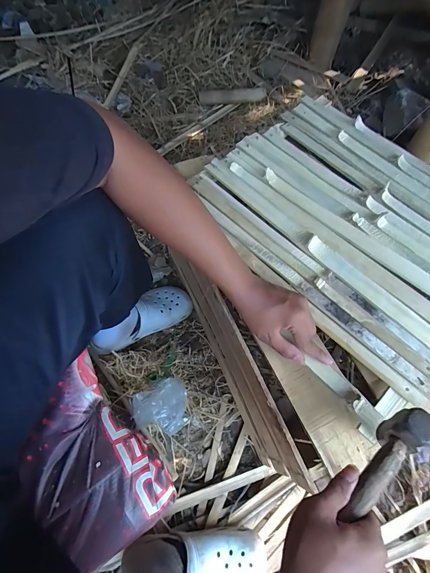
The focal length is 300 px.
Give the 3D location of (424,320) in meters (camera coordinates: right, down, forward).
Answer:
(0.312, 0.050, 0.454)

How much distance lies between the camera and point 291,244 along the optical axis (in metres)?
0.503

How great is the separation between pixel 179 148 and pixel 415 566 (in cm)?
122.6

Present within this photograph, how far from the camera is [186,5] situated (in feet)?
3.995

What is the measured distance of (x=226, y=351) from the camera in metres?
0.782

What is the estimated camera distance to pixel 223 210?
0.532 meters

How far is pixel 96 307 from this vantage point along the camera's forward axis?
368 mm

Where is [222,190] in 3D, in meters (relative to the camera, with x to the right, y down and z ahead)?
(0.014, -0.174, 0.550)

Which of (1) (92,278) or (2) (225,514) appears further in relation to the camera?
(2) (225,514)

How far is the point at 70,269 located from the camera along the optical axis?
0.302m

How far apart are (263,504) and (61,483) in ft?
1.378

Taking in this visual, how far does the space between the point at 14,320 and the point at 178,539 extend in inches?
21.12

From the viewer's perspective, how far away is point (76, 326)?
349 mm

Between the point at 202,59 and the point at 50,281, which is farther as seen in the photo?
the point at 202,59

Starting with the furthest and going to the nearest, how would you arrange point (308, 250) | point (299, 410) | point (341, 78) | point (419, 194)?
point (341, 78)
point (419, 194)
point (308, 250)
point (299, 410)

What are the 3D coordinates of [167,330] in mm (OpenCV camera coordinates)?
(-126, 117, 808)

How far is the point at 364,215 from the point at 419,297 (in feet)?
0.534

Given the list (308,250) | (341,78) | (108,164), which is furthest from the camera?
(341,78)

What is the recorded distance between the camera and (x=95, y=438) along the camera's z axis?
0.487 metres

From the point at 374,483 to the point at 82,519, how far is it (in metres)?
0.405

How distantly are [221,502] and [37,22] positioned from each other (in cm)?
176.7

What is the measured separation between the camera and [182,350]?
2.551 feet

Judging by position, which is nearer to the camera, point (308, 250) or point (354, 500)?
point (354, 500)
